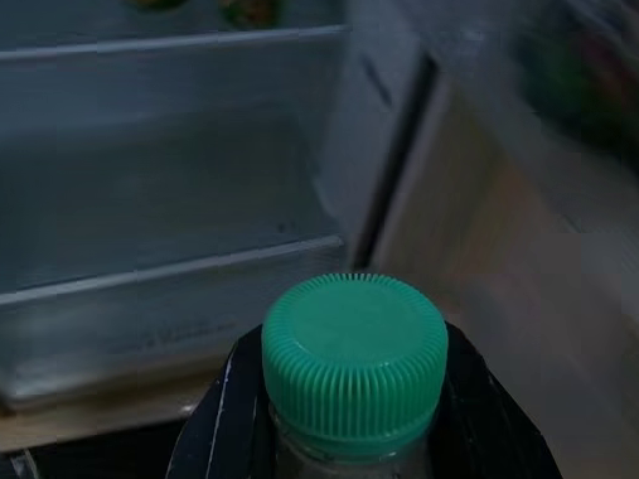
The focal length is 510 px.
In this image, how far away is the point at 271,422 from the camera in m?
0.08

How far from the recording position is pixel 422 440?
0.251ft

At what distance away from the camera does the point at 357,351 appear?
0.07 meters

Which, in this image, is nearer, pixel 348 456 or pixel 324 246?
pixel 348 456

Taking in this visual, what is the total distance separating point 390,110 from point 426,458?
389mm

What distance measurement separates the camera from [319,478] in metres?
0.08

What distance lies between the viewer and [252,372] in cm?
8.1

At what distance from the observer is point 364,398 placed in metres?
0.07

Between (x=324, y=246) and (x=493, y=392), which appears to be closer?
(x=493, y=392)

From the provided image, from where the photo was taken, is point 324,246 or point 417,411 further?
point 324,246

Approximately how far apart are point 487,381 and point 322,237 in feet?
1.74

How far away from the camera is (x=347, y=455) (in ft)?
0.24

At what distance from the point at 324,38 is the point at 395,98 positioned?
0.09m

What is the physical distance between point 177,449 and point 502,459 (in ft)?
0.15

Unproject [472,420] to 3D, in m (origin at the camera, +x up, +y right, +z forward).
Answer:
(-0.026, 0.022, 0.074)

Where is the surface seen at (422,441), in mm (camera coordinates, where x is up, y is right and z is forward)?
(-31, 16, 78)

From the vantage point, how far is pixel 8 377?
2.124 feet

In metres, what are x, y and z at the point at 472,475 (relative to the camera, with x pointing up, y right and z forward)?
(-0.032, 0.021, 0.070)

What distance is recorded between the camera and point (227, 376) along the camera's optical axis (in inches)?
3.19
